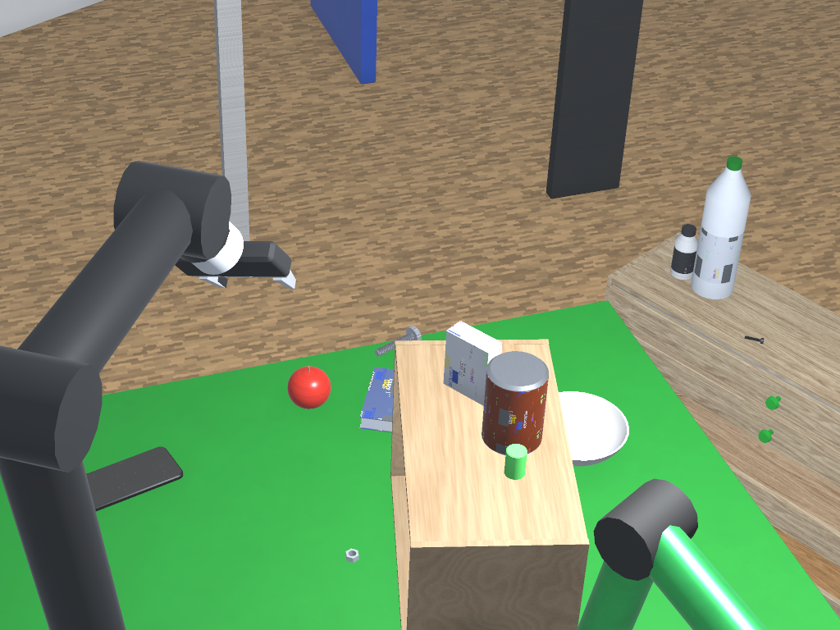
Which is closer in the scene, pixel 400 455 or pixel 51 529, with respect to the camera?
pixel 51 529

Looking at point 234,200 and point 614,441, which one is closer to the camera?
point 614,441

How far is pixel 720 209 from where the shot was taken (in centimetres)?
316.5

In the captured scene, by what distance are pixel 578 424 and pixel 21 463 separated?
112.0cm

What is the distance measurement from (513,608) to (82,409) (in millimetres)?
690

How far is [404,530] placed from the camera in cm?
214.0

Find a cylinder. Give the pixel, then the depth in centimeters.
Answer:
(515, 461), 186.7 centimeters

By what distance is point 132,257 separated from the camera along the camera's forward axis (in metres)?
1.579

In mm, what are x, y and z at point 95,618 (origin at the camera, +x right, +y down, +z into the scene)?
(-318, 298, 1556)

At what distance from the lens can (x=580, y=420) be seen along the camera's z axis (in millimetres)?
2332

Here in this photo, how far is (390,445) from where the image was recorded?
2289 mm

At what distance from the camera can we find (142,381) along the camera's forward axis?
12.169 ft

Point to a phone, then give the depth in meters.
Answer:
(132, 477), 2.205 meters

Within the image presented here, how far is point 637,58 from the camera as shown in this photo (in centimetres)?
506.8

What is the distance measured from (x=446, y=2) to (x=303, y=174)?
1.184 m

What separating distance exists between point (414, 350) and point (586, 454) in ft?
1.166

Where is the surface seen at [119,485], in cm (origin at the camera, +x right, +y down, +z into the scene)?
(-41.5, 23.5, 219.1)

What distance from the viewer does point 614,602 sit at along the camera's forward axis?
159.3 centimetres

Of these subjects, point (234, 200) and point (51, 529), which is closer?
point (51, 529)
